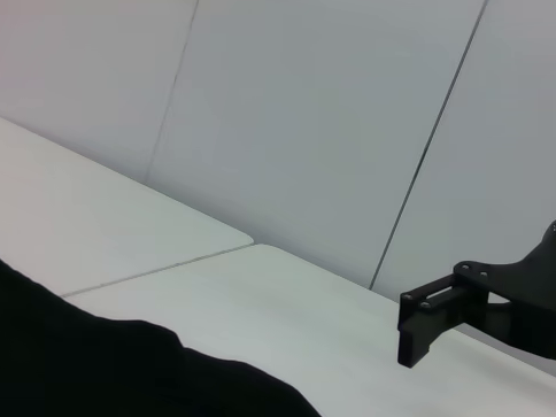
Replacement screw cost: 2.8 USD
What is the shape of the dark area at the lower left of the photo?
It is an irregular shape with a wavy, sloping upper edge.

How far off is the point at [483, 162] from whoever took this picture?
863 mm

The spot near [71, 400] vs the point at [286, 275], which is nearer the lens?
The spot near [71, 400]

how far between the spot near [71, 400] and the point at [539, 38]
657 mm

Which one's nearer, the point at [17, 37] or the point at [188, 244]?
The point at [188, 244]

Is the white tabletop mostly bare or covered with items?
The white tabletop is mostly bare.

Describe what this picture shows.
A tilted view shows a white surface with a seam in front of pale grey panels, with a black mechanical part at the right and a dark shape at the lower left.

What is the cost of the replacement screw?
The replacement screw costs 2.8 USD.

